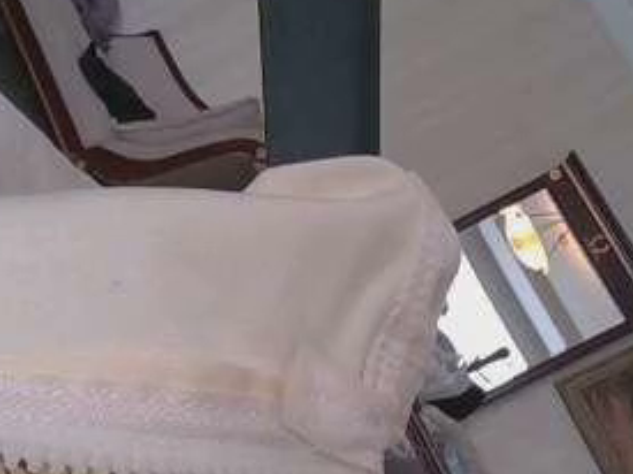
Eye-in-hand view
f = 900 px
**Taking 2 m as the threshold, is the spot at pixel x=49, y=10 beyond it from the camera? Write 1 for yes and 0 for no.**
1

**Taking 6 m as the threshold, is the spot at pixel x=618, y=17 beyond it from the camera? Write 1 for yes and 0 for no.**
0

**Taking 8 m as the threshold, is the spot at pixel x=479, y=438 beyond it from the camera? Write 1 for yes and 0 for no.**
0

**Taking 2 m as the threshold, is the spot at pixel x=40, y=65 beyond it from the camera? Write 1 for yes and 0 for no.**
1

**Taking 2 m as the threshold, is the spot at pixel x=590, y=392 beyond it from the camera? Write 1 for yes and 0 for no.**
1

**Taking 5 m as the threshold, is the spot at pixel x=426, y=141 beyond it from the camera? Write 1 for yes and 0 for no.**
0

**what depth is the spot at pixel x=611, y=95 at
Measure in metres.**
3.77

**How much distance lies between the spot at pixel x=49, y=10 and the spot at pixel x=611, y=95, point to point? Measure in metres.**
2.23

